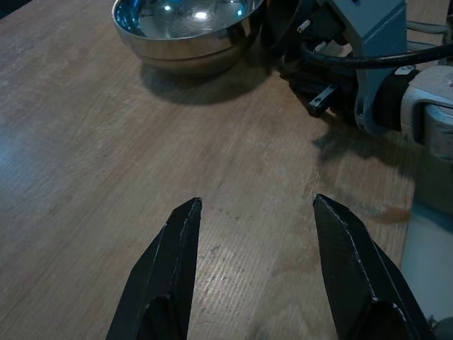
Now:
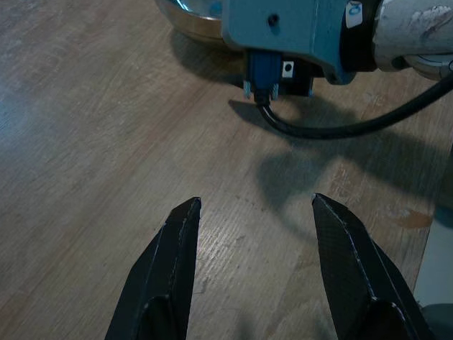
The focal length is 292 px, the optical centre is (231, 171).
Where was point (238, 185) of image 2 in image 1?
[212, 196]
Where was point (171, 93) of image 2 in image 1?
[146, 116]
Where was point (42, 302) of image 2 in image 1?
[12, 330]
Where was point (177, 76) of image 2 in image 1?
[153, 100]
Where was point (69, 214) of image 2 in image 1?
[45, 238]
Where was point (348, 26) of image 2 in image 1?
moved
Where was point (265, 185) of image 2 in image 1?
[239, 194]
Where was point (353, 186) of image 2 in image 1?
[327, 188]
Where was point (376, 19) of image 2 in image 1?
moved
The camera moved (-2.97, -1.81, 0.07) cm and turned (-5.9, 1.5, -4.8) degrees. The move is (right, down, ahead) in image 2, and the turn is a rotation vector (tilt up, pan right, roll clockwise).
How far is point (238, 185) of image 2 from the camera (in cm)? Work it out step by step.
Match in image 1: (212, 196)
Lens distortion: small
Corrected for the turn = (212, 196) rotated by (5.9, -1.5, 4.8) degrees = (204, 164)
Disparity in x = 204 - 238 = -34 px
Pixels from centre = 204 - 231 = -27 px
Depth = (focal length * move right - pixels from centre * move ahead) / disparity = (292 * (-2.97) - (-27) * 0.07) / (-34) = (-867.24 - (-1.89)) / (-34) = -865.35 / (-34) = 25.5 cm
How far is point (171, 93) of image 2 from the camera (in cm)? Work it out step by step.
Match in image 1: (146, 116)
Lens distortion: small
Corrected for the turn = (146, 116) rotated by (5.9, -1.5, 4.8) degrees = (142, 76)
Disparity in x = 142 - 171 = -29 px
Pixels from centre = 142 - 231 = -89 px
Depth = (focal length * move right - pixels from centre * move ahead) / disparity = (292 * (-2.97) - (-89) * 0.07) / (-29) = (-867.24 - (-6.23)) / (-29) = -861.01 / (-29) = 29.7 cm
